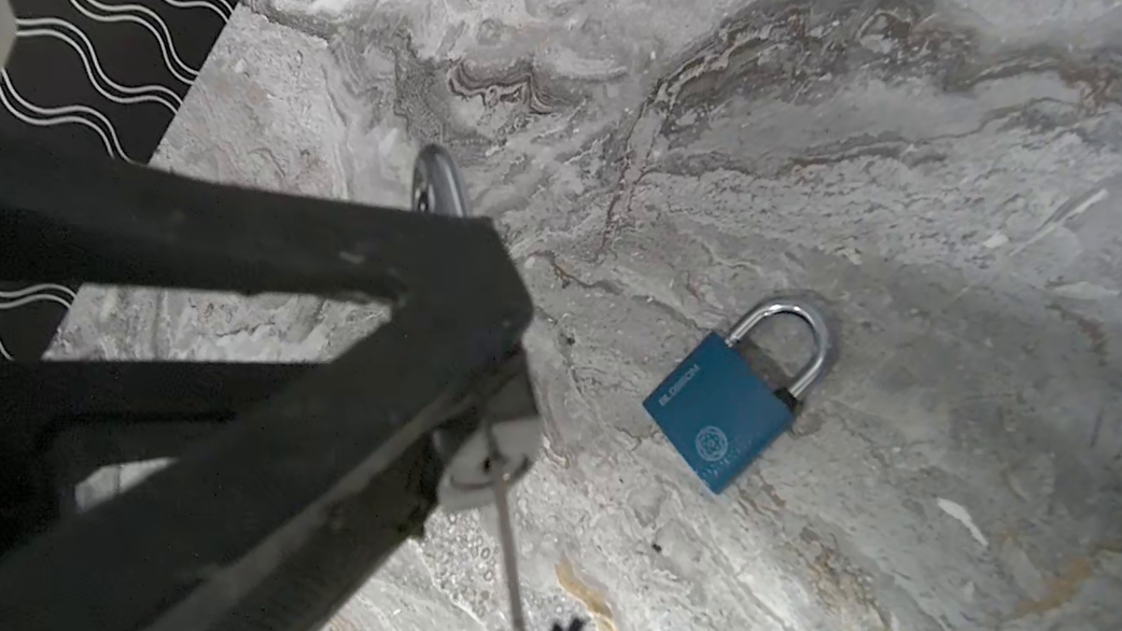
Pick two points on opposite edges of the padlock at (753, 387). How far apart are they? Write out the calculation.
Actual span: about 3.6 cm
Endpoints: (705, 339), (790, 423)
Span in pixels = sqrt((790 - 705)^2 + (423 - 339)^2) = 120 px
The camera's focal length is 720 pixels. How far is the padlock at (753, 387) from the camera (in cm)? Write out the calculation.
Distance = focal length * actual span / span in pixels = 720 * 3.6 / 120 = 21.6 cm
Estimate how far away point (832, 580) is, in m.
0.212
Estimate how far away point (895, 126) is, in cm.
24.9
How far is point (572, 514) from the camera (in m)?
0.260
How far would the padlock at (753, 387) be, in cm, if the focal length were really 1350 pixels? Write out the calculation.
Distance = focal length * actual span / span in pixels = 1350 * 3.6 / 120 = 40.5 cm
